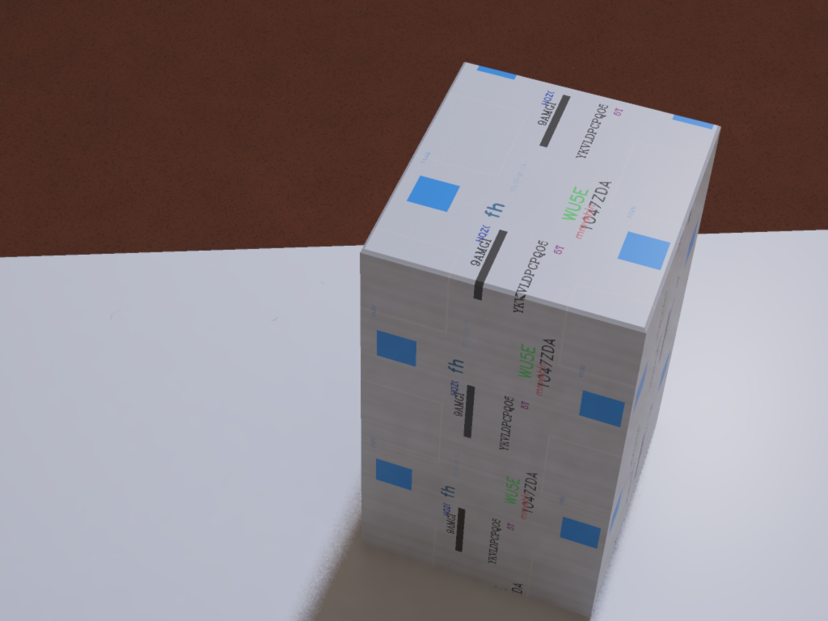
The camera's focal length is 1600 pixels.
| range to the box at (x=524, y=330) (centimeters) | 36.8 |
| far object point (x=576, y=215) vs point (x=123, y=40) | point (x=123, y=40) |
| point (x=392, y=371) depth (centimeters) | 39.7 |
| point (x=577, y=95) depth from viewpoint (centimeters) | 40.7 |
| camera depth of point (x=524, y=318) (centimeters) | 36.5 |
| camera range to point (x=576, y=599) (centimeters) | 44.0 |
